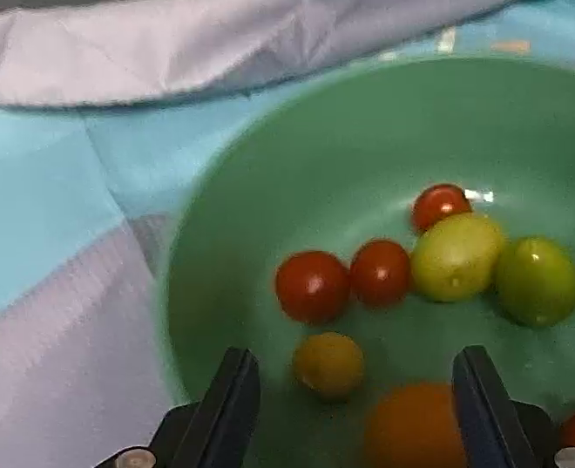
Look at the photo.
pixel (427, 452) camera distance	148 millimeters.
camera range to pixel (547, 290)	185 millimeters.
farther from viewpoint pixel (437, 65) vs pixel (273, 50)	Pixel (273, 50).
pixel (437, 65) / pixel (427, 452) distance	158 millimeters.
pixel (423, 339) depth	216 millimeters.
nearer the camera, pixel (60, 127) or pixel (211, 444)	Pixel (211, 444).
